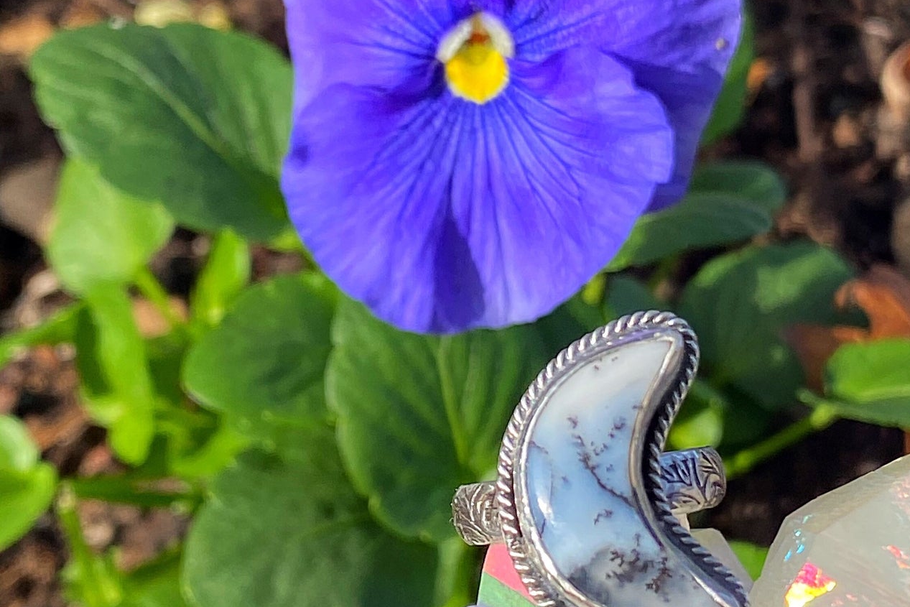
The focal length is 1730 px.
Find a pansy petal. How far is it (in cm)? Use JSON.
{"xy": [476, 189], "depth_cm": 18.2}
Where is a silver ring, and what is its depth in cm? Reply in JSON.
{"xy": [612, 497], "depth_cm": 12.7}
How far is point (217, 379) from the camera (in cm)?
20.6
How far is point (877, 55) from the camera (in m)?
0.28
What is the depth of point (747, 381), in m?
0.23
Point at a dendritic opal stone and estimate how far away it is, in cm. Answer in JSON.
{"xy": [609, 486], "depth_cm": 12.7}
